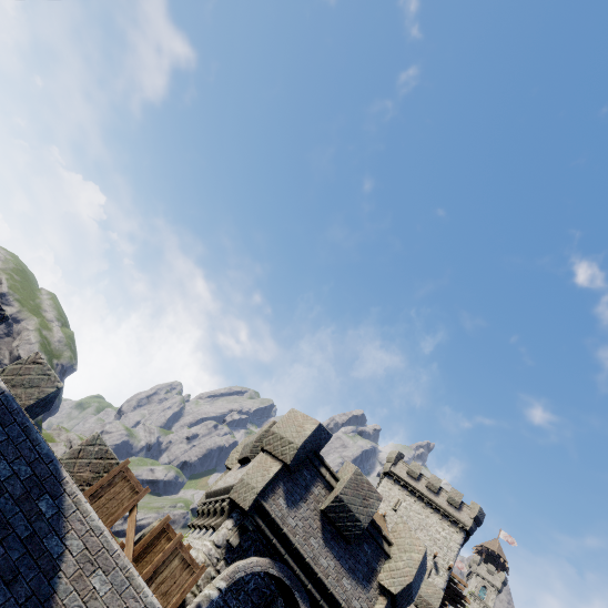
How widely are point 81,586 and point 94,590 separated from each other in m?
0.21

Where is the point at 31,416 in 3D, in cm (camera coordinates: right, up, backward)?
(-802, -330, -1039)

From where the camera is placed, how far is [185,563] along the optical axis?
940cm

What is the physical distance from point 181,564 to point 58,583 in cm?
469

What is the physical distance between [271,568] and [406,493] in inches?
1497

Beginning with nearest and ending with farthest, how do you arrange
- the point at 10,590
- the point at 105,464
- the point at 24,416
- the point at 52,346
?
1. the point at 10,590
2. the point at 24,416
3. the point at 105,464
4. the point at 52,346

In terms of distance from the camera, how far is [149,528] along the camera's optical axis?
9.66 metres

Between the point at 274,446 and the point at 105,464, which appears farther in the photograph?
the point at 274,446

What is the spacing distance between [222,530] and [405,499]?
38575mm

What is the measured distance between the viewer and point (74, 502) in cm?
593

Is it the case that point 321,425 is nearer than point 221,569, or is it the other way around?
point 221,569

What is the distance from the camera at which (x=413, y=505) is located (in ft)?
138

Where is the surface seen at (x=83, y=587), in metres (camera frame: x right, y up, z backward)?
(-3.39, -4.35, -5.51)

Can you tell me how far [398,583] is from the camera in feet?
37.1

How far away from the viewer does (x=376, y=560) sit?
38.5ft

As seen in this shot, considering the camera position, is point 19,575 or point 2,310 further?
point 2,310

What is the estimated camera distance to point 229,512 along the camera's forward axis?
11333 millimetres

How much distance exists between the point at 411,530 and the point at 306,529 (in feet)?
12.8

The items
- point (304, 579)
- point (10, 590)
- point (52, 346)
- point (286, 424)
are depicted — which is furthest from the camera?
point (52, 346)

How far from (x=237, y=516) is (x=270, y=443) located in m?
2.32

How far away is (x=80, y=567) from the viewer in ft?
18.4

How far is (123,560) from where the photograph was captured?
586cm

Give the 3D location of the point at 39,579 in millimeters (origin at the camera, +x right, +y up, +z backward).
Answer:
(-3957, -4109, -5345)
